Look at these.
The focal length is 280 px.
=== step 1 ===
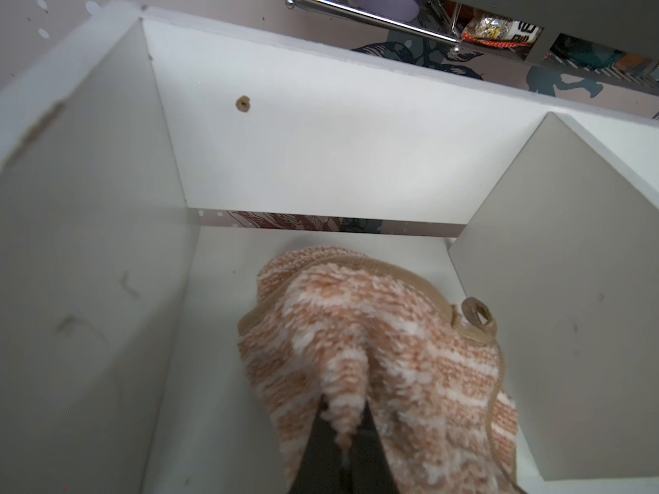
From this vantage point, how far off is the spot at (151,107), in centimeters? 10.8 cm
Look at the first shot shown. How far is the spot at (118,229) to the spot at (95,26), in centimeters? 5.7 cm
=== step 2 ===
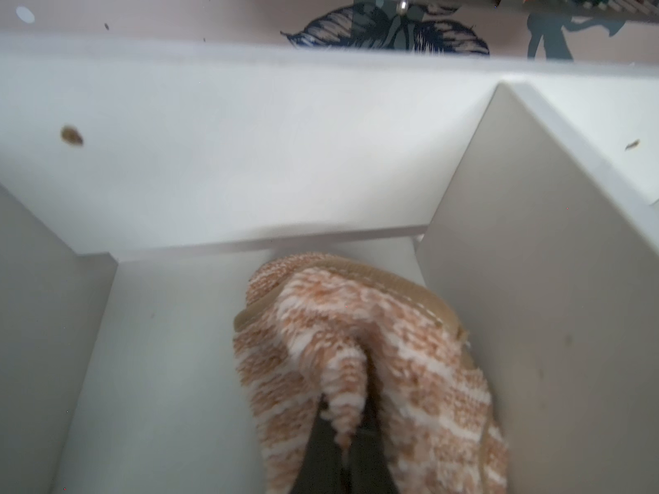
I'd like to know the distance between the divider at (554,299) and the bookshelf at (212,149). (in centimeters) 12.8 cm
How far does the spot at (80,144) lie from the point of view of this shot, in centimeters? 10.0 cm
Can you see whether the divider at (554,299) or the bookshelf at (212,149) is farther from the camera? the bookshelf
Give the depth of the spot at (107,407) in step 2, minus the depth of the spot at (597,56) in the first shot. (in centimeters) -8.7 cm
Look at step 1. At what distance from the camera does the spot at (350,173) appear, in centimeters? 14.9 cm
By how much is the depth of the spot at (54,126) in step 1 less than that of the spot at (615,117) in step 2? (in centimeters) 5.7 cm
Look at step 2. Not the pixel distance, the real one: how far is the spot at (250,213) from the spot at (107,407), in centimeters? 10.3 cm
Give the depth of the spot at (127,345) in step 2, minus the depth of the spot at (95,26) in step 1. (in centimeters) 5.9 cm
